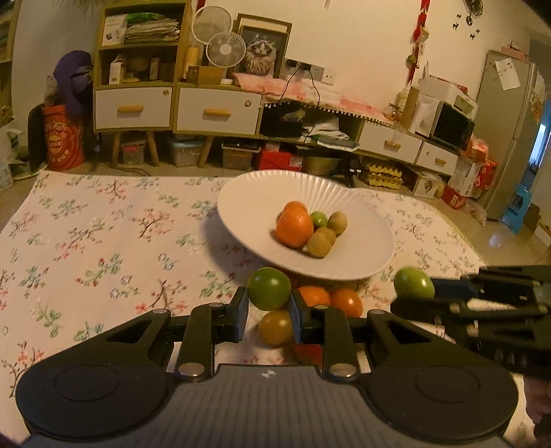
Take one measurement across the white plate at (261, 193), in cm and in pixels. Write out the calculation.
Real size ~ 20.3 cm
Edge pixels: (218, 195), (394, 253)
Size in the image = sqrt((394 - 218)**2 + (253 - 195)**2) = 185 px
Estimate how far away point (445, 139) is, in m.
1.29
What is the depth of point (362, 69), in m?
1.22
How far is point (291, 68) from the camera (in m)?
1.16
